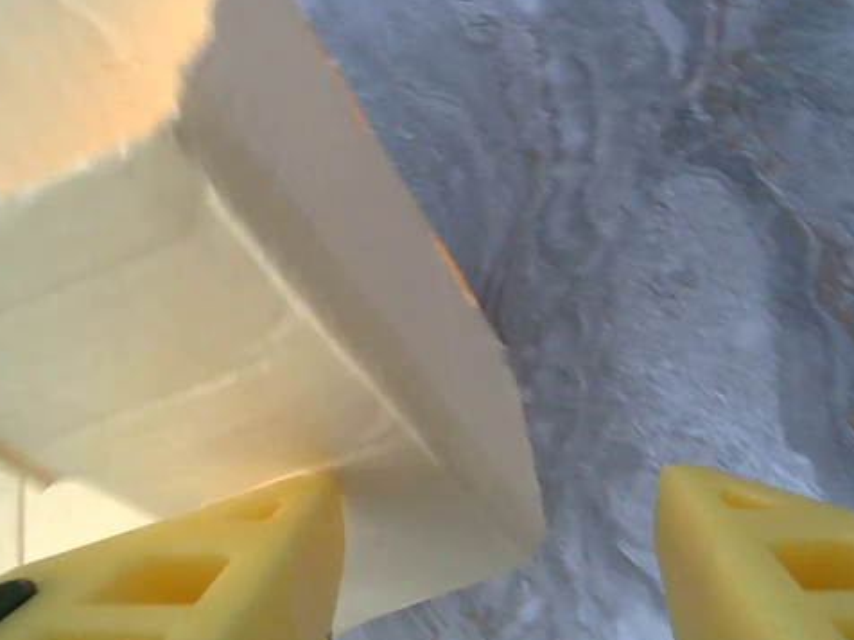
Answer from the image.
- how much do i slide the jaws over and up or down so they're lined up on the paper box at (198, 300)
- Left 2.8 cm, up 3.9 cm.
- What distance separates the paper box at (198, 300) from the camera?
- 6.5 cm.
